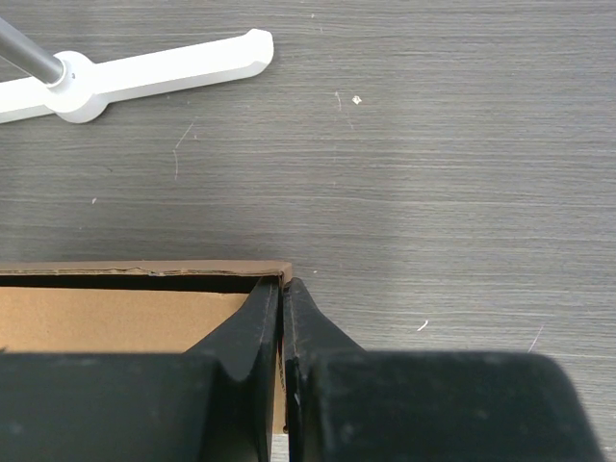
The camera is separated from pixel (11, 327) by 6.8 in.
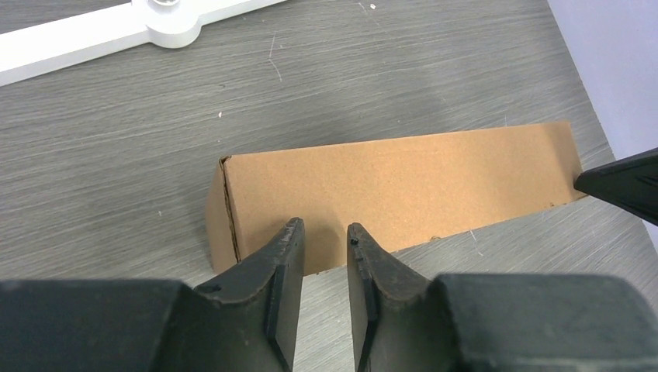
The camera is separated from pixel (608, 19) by 21.8 in.
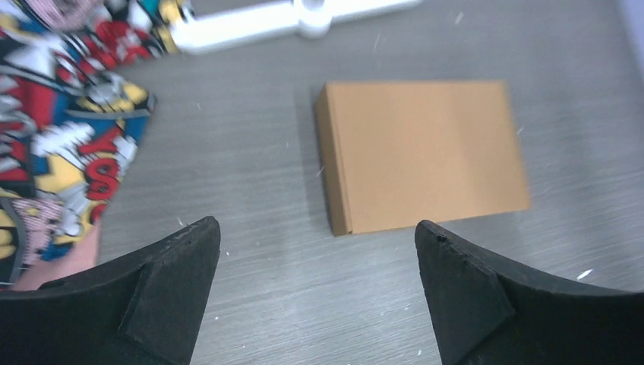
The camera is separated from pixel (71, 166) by 13.9 in.
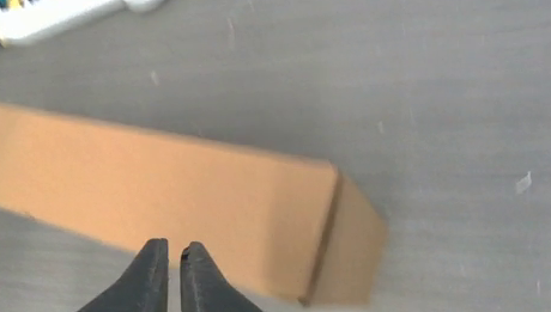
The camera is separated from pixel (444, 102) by 16.1 in.
